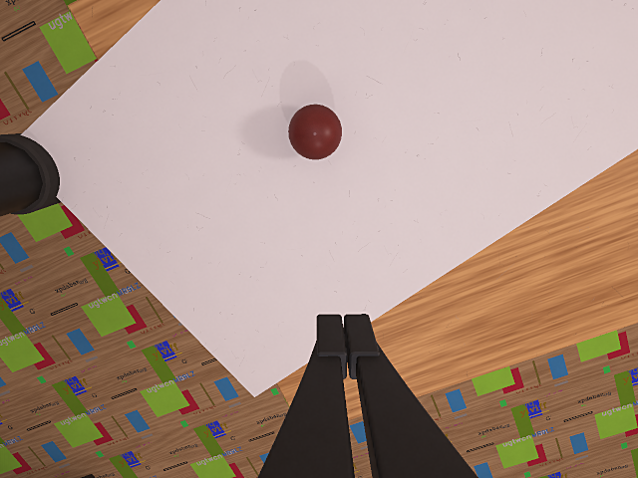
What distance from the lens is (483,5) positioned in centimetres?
39.4

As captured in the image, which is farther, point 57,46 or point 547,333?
point 57,46

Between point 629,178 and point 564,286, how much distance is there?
0.147 meters

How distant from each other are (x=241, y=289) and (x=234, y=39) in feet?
0.952

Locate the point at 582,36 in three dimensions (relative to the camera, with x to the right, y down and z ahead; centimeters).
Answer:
(27.7, -21.3, 40.3)

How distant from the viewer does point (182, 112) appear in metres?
0.427

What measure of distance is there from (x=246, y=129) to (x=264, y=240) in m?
0.132

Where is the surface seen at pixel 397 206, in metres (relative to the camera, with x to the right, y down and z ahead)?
(0.094, -0.039, 0.460)

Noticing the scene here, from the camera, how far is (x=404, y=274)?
48.7cm

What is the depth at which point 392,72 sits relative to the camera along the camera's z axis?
0.414m

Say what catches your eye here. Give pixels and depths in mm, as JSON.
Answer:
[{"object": "ball", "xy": [315, 131], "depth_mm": 378}]

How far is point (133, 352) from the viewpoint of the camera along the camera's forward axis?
4.207 feet

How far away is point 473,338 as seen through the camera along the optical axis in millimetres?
518

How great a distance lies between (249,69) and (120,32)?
13.9 centimetres

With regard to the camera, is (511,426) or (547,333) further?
(511,426)

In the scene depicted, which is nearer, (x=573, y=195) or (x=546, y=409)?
(x=573, y=195)

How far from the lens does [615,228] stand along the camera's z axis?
1.541 ft

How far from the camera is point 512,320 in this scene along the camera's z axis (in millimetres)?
510
